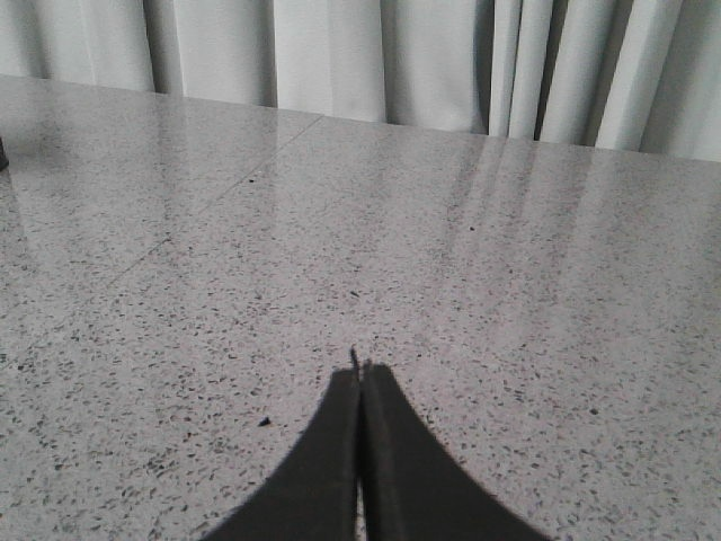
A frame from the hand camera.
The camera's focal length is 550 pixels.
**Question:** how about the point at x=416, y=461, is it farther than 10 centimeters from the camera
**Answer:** No

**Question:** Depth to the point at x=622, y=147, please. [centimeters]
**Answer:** About 59.6 centimeters from the camera.

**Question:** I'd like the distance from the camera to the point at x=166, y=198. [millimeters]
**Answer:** Roughly 389 millimeters.

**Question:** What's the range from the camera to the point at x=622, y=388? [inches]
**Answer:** It's 9.4 inches away.

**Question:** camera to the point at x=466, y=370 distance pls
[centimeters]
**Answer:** It's about 24.3 centimeters away.

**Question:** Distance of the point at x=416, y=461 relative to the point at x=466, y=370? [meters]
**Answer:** Straight line: 0.171 meters.

